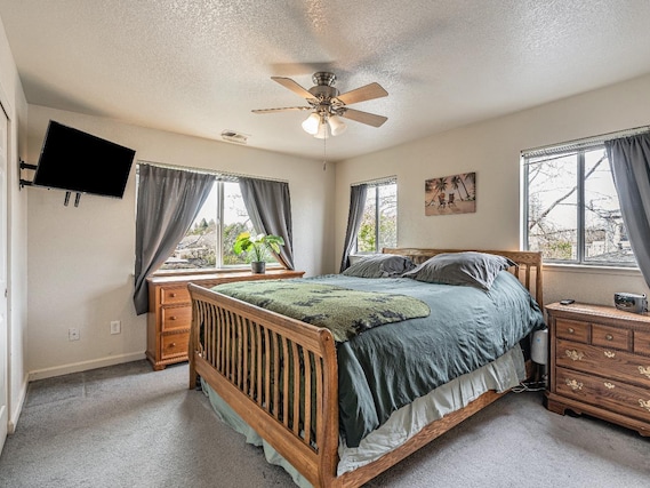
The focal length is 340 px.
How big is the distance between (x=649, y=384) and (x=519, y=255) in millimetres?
1320

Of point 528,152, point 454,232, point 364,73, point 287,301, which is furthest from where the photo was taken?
point 454,232

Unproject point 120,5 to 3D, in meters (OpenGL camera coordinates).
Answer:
(-1.11, 1.30, -1.90)

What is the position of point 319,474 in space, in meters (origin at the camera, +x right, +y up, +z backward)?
(-0.02, -1.03, -1.52)

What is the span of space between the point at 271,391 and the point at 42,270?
2867mm

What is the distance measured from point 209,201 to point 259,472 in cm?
328

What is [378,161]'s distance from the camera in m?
4.75

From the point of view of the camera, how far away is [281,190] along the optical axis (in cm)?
489

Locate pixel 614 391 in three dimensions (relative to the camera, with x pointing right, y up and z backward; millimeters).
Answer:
(1993, -1016, -2257)

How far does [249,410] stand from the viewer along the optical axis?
2.10 meters

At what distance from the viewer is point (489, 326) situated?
2.37 metres

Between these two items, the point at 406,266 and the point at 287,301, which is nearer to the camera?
the point at 287,301

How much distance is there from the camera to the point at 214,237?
4.47m

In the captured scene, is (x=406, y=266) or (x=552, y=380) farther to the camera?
(x=406, y=266)

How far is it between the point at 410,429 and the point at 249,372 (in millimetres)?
1045

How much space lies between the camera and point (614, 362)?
7.44 feet

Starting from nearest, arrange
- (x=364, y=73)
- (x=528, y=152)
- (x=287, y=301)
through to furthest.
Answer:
(x=287, y=301)
(x=364, y=73)
(x=528, y=152)

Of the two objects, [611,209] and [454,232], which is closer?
[611,209]

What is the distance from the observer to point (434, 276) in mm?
3020

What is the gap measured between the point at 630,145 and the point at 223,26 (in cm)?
303

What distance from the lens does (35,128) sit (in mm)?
3328

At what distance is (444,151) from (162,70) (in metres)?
2.91

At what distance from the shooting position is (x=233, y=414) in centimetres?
237
